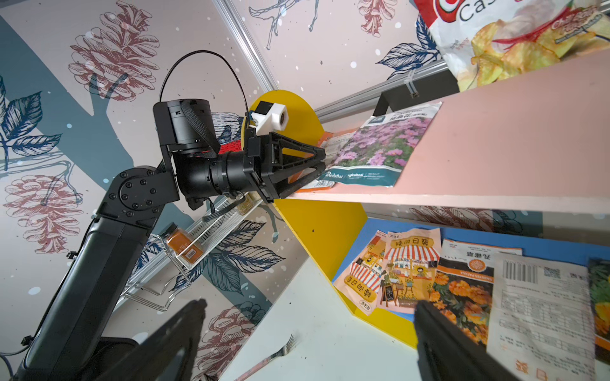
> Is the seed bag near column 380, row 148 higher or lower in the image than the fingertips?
The seed bag near column 380, row 148 is higher in the image.
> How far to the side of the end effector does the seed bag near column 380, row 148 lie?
About 9.5 cm to the right, I think.
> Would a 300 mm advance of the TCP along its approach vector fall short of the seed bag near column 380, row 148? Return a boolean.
false
